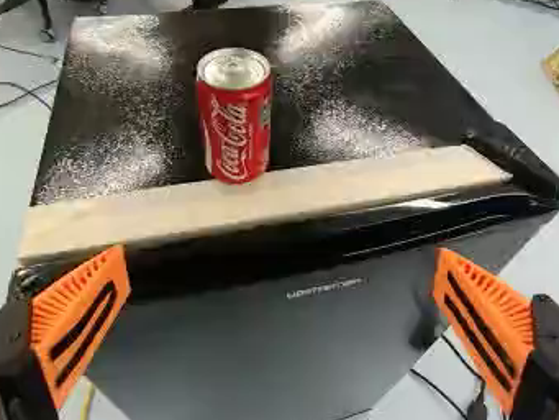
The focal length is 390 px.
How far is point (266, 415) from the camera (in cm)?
68.7
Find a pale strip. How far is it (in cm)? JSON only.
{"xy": [281, 196], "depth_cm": 34.3}
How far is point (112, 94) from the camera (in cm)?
44.9
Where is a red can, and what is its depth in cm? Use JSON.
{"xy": [236, 130], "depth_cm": 30.2}
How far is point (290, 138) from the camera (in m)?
0.405
